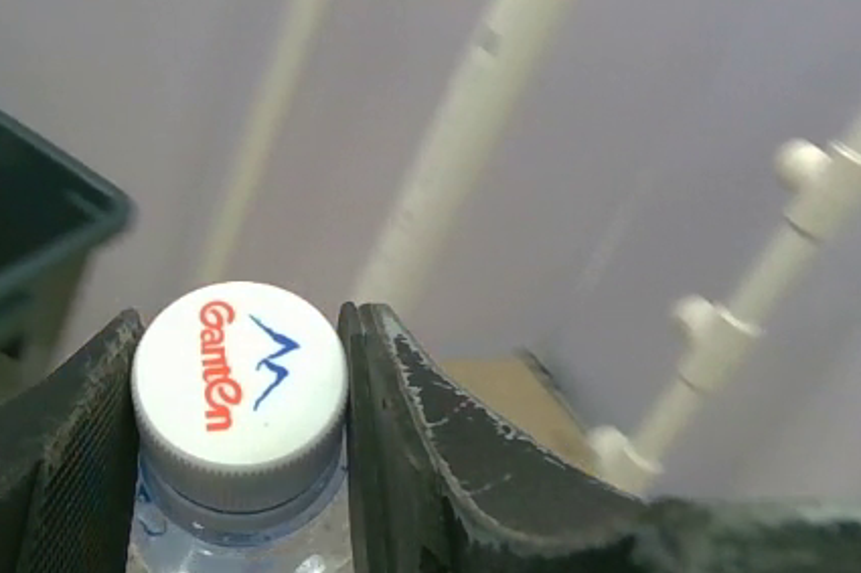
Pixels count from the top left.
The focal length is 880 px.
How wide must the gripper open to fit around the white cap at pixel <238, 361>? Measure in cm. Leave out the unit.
2.6
